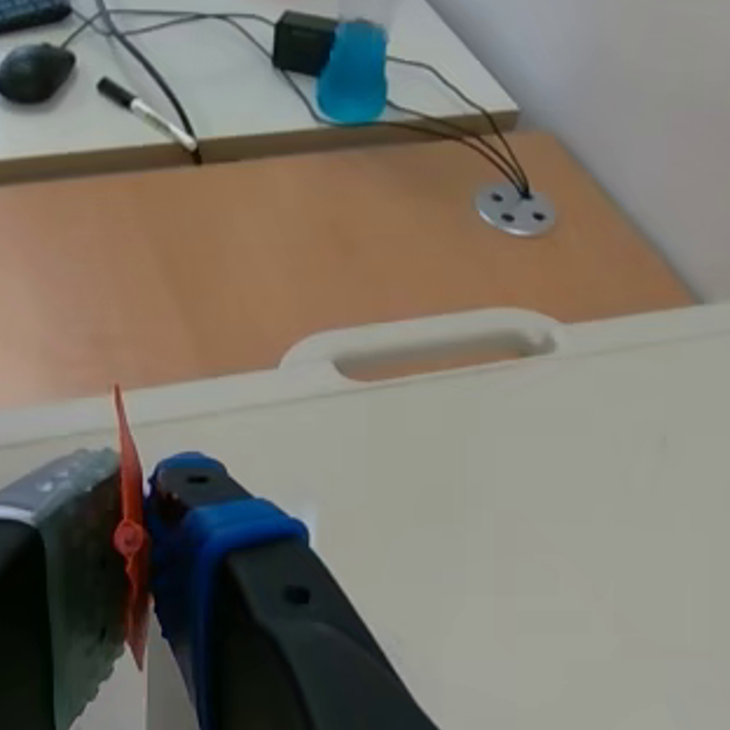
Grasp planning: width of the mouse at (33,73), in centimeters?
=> about 5.6 centimeters
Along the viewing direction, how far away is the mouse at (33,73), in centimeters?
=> about 85.7 centimeters
